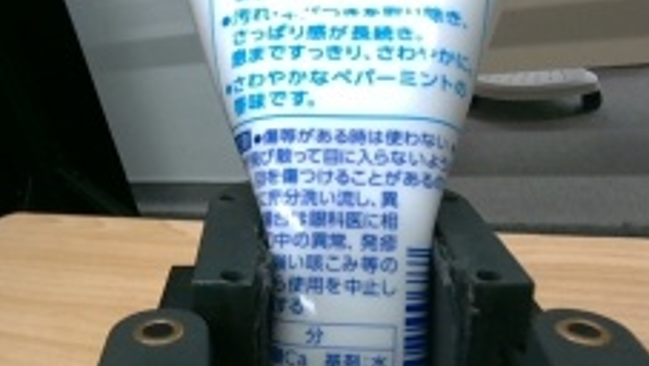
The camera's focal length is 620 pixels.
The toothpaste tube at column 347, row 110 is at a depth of 9 cm.
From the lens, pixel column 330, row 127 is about 8 cm away.
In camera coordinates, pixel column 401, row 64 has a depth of 9 cm.
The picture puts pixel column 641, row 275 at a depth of 33 cm.
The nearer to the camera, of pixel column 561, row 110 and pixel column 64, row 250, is pixel column 64, row 250.
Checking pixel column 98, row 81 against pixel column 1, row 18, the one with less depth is pixel column 1, row 18.
